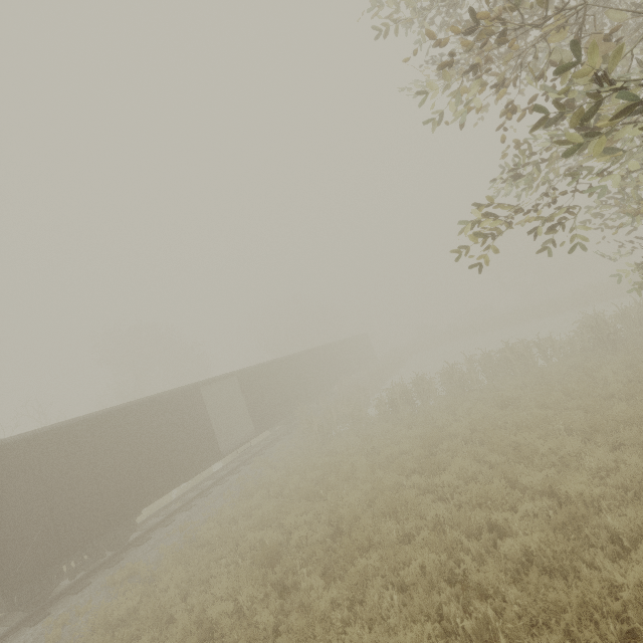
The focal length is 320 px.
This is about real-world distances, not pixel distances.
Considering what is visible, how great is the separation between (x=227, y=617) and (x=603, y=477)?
8058mm

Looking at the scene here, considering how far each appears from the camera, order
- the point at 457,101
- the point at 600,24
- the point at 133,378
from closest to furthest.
the point at 457,101, the point at 600,24, the point at 133,378

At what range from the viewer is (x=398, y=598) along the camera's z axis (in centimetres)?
548

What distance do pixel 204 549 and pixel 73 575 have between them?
12.7 feet

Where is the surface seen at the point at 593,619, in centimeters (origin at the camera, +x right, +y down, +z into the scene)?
(346, 379, 409)

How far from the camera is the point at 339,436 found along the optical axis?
17.5 meters

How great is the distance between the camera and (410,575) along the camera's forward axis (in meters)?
5.63

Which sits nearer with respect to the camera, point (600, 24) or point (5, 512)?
point (600, 24)

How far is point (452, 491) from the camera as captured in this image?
26.6ft

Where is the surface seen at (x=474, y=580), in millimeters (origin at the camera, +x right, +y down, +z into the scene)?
(2480, 4187, 5203)

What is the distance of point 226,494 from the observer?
13.6 m

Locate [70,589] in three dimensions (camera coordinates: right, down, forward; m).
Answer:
(-7.53, 8.05, 9.66)

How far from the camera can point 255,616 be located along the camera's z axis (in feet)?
19.7

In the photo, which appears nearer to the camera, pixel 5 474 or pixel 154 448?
pixel 5 474

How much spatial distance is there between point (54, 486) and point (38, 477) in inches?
20.7

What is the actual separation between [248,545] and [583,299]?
3458 cm

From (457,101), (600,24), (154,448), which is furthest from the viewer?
(154,448)

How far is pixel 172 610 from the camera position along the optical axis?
748cm

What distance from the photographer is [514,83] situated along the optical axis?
384 centimetres

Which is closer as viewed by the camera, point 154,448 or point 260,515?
point 260,515

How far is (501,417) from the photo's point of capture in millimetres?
11273
